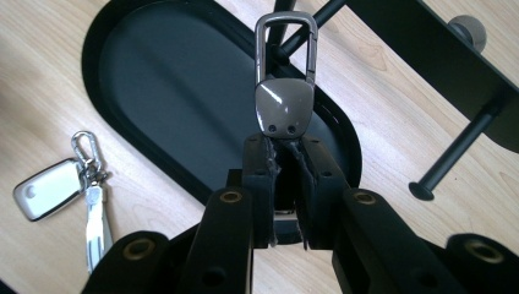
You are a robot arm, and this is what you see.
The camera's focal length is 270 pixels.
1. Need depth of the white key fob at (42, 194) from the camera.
25.3 centimeters
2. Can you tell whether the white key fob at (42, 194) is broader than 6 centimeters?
nope
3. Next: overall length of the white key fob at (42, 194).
6.2 centimeters
